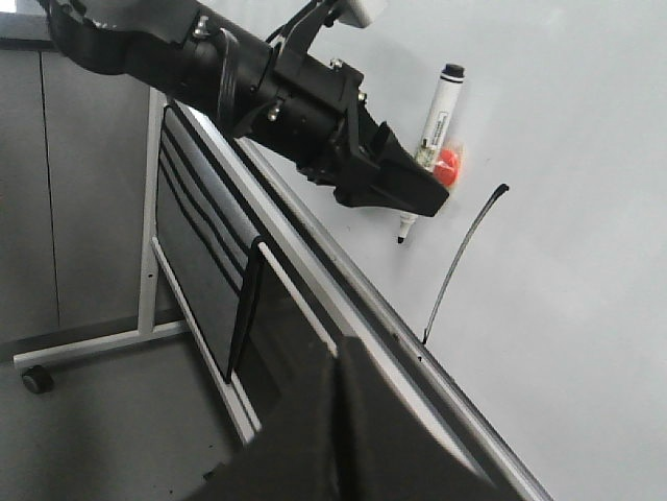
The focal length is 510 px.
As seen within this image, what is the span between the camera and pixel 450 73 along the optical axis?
33.2cm

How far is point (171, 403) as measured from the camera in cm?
120.4

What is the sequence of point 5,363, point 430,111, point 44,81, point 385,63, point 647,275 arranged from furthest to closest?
1. point 5,363
2. point 44,81
3. point 385,63
4. point 430,111
5. point 647,275

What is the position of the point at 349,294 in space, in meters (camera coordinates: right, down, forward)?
(0.011, 0.053, 0.492)

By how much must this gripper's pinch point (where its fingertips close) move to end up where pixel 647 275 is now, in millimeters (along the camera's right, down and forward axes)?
(158, -14, 146)

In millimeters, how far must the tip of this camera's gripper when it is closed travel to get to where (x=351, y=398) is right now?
32

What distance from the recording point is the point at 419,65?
37.9 centimetres

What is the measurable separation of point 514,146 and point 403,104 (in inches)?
4.25

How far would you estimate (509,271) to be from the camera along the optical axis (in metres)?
0.334

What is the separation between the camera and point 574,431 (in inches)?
12.19

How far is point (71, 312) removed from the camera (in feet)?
3.736

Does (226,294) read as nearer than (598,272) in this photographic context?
No

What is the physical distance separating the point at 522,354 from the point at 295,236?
0.958 feet

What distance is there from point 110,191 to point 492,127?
2.806 feet

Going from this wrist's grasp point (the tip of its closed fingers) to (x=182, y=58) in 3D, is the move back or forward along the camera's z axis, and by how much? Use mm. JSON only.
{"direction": "forward", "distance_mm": 152}

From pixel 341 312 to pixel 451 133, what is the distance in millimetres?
210

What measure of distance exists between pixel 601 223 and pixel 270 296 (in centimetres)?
46.1

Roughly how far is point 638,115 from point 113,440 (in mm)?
1158

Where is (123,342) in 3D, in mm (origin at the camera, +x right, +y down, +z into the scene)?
(-522, 251, 1252)

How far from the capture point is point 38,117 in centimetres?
85.3

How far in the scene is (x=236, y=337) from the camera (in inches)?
29.14

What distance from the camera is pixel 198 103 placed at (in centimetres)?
29.0

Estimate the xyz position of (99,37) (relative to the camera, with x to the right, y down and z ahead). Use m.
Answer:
(-0.120, -0.102, 0.259)

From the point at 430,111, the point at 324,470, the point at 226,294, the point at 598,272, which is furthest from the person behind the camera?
the point at 226,294

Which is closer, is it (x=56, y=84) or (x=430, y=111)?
(x=430, y=111)

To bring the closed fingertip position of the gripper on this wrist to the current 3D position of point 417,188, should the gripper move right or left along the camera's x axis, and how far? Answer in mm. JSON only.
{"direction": "right", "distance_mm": 50}

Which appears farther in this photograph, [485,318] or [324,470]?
[485,318]
